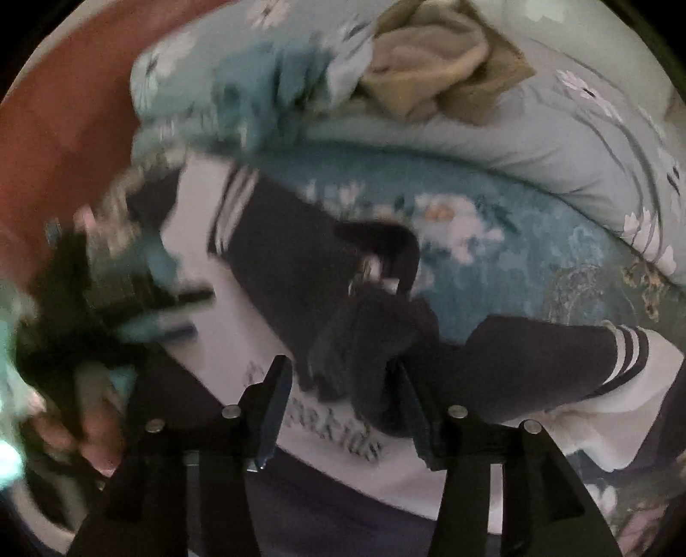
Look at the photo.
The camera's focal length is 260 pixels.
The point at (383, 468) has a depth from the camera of 0.149 meters.
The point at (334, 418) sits 0.167 meters from the camera.
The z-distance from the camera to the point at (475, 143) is 0.216 meters.
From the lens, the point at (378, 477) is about 0.147 meters away.
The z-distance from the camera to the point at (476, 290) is 0.192 meters.
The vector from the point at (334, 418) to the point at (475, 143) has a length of 0.286 meters.
